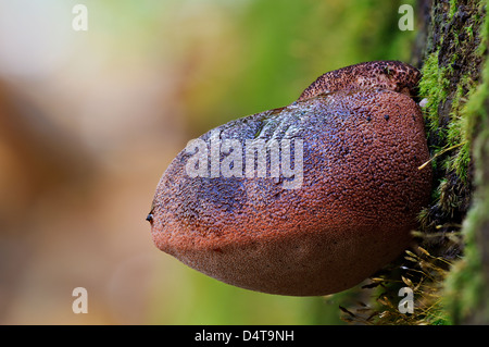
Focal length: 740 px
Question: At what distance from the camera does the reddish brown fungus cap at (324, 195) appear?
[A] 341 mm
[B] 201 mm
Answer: B

